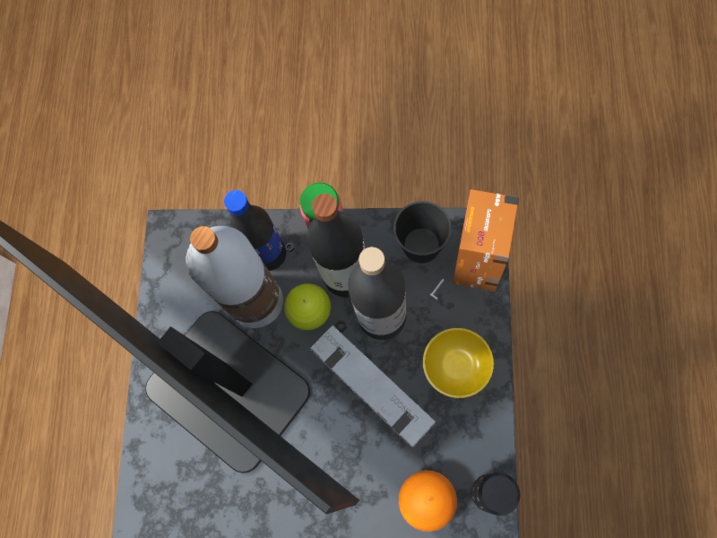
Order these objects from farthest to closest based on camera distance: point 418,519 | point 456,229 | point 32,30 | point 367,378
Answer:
point 32,30
point 456,229
point 367,378
point 418,519

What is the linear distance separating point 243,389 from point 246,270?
24.2 centimetres

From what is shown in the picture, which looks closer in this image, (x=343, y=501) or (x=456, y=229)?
(x=343, y=501)

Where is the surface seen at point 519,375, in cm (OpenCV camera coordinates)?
(44.9, 29.6, 204.2)

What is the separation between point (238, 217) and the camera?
3.256 ft

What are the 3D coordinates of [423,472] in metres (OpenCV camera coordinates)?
(0.091, 0.286, 1.030)

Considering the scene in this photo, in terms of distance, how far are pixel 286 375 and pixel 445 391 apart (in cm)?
24.4

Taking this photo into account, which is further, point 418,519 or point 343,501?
point 418,519

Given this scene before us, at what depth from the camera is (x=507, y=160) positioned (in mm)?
2227

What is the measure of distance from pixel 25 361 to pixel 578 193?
1712 mm

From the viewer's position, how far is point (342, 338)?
110.5cm

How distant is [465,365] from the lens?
1.115 m

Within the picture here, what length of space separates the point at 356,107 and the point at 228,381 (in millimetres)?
1474

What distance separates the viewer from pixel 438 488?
3.291 feet

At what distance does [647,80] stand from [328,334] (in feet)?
5.400

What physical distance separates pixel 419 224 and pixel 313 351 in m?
0.265

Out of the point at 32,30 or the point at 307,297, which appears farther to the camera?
the point at 32,30

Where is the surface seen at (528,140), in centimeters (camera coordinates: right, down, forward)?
(52.0, -39.4, 224.2)

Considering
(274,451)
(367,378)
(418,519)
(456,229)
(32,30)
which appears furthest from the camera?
(32,30)

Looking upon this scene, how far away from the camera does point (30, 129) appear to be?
237.9cm

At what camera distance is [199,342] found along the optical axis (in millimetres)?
1149

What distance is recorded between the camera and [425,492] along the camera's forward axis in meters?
0.999

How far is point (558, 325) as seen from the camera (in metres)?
2.073
